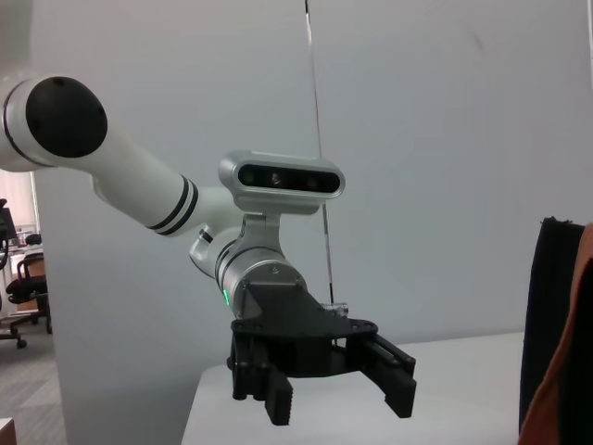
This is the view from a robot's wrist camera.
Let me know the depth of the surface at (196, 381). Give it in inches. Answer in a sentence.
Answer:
The camera sees the surface at (196, 381) at a depth of 32.6 inches.
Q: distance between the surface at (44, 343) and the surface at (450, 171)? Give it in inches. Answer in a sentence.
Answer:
The Euclidean distance from the surface at (44, 343) to the surface at (450, 171) measures 139.7 inches.
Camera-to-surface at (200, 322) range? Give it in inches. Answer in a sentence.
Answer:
From the viewpoint of this photo, the surface at (200, 322) is 32.4 inches away.
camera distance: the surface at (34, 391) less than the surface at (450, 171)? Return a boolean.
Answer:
false
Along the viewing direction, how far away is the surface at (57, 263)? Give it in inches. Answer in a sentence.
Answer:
The distance between the lens and the surface at (57, 263) is 31.6 inches.
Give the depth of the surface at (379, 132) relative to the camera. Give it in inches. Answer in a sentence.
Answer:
Seen from the camera, the surface at (379, 132) lies at a depth of 32.3 inches.
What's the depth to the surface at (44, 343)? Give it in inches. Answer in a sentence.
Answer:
From where the picture was taken, the surface at (44, 343) is about 145.6 inches away.
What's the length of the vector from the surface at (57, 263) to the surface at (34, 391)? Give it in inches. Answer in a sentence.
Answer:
The actual distance between the surface at (57, 263) and the surface at (34, 391) is close to 92.9 inches.
